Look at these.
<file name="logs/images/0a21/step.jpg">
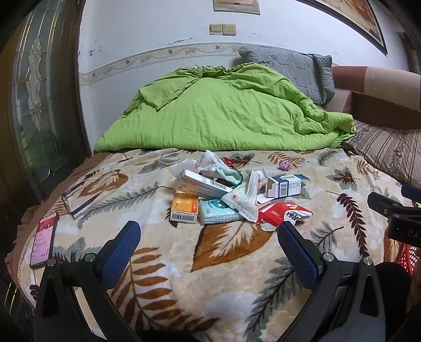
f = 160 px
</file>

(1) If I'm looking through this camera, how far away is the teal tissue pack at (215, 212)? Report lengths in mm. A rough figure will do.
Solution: 269 millimetres
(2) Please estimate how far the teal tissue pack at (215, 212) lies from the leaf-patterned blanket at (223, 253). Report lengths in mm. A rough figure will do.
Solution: 76 millimetres
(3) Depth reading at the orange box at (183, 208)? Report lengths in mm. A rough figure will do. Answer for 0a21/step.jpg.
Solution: 271 millimetres
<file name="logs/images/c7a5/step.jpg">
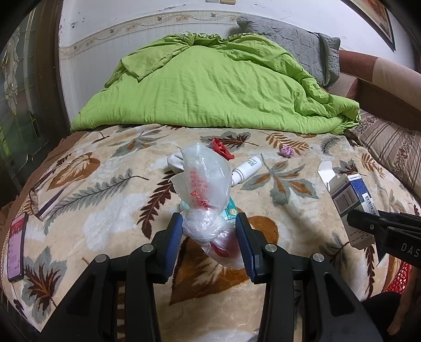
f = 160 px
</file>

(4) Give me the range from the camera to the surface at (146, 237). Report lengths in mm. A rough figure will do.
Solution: 187 millimetres
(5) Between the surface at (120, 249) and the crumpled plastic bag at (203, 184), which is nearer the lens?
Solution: The crumpled plastic bag at (203, 184)
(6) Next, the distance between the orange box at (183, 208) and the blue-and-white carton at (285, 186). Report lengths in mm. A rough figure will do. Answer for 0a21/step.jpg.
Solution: 218 millimetres
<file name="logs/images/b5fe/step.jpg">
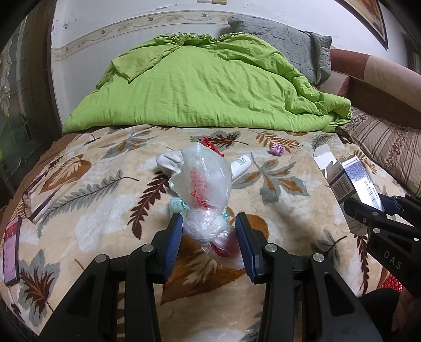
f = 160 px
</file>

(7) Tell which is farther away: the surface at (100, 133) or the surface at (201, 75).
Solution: The surface at (201, 75)
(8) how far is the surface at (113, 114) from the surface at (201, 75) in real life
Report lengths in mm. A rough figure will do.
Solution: 349 millimetres
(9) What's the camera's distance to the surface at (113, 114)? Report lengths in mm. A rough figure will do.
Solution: 451 millimetres
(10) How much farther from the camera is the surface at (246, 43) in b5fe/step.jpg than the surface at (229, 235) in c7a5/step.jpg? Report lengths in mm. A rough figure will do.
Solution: 460 millimetres
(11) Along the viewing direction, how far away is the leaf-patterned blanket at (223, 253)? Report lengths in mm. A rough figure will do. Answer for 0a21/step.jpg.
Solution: 212 millimetres
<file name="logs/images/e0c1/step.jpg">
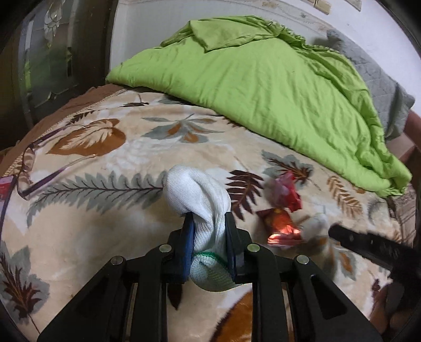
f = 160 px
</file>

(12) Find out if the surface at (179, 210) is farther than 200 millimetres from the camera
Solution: Nope
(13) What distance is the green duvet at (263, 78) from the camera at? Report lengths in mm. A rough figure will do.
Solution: 374 millimetres
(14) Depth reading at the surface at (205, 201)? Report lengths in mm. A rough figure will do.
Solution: 108 millimetres
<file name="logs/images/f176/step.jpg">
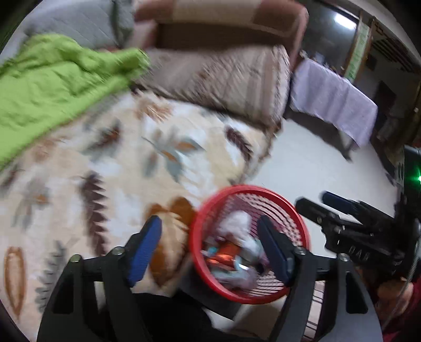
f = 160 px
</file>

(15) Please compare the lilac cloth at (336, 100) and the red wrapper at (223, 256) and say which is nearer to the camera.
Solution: The red wrapper
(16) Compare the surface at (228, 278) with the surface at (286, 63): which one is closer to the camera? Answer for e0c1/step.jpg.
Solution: The surface at (228, 278)
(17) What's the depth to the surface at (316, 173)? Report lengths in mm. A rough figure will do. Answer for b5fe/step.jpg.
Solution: 317 millimetres
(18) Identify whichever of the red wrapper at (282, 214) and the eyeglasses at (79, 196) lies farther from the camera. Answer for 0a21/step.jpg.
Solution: The eyeglasses
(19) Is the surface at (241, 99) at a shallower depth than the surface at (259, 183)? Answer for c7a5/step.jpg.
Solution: Nope
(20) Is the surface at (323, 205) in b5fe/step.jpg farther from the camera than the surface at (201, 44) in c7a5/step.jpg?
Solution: Nope
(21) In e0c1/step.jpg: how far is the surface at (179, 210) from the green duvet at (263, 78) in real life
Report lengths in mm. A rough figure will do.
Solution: 429 millimetres
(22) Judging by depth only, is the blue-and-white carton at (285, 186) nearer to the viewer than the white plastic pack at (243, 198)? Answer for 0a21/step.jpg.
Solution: Nope
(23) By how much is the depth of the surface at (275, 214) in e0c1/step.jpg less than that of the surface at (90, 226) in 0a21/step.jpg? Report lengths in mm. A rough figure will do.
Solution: 53 millimetres
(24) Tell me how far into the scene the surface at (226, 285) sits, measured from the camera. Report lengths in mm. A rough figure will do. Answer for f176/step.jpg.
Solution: 238 millimetres
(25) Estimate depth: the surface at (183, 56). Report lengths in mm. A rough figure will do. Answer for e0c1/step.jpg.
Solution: 371 millimetres
